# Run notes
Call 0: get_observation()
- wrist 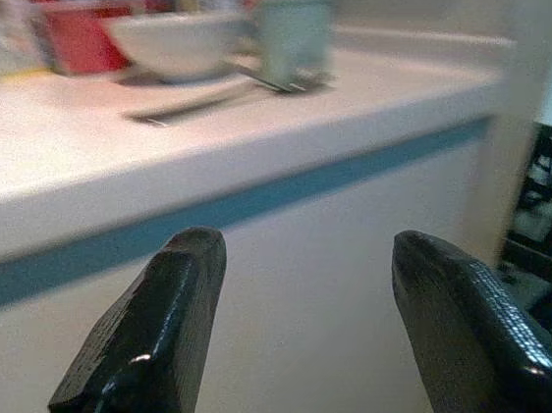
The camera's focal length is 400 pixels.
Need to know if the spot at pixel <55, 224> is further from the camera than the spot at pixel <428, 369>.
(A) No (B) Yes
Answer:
(B)
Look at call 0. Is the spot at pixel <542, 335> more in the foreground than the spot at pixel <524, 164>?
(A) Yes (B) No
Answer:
(A)
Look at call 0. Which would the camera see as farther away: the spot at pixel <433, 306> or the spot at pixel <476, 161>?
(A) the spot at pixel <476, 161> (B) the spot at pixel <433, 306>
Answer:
(A)
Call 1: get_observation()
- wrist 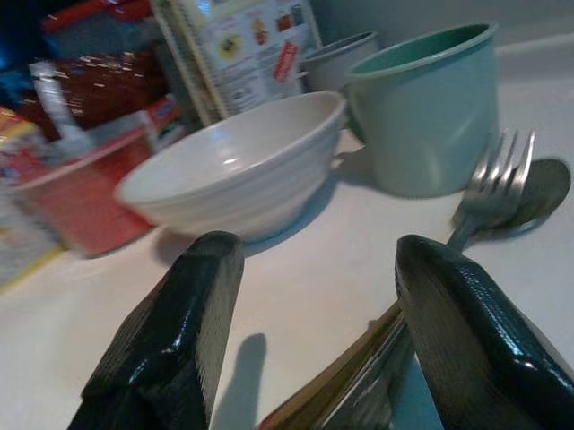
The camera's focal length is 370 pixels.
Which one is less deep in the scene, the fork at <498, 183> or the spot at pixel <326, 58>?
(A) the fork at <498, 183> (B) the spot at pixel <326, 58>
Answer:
(A)
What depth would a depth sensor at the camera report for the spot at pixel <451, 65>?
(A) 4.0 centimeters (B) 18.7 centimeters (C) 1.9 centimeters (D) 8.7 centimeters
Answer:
(B)
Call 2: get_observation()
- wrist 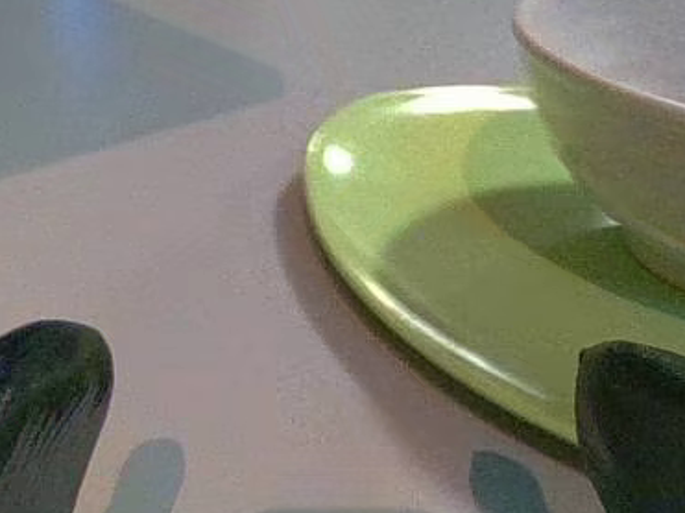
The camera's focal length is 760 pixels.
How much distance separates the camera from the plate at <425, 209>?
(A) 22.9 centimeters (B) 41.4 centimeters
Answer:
(A)
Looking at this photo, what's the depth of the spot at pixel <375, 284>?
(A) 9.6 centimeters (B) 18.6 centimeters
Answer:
(B)
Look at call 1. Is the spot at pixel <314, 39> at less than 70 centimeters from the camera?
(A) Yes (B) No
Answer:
(A)
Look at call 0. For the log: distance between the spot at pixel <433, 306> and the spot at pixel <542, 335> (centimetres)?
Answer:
2.0 centimeters
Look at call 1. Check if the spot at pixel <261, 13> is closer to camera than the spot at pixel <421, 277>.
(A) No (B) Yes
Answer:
(A)
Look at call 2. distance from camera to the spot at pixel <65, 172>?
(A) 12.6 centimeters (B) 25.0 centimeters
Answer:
(B)
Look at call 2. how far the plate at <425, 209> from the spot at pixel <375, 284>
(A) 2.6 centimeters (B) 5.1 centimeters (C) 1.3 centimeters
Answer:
(B)
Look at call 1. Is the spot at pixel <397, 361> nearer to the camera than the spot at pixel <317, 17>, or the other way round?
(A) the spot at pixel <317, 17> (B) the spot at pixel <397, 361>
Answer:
(B)
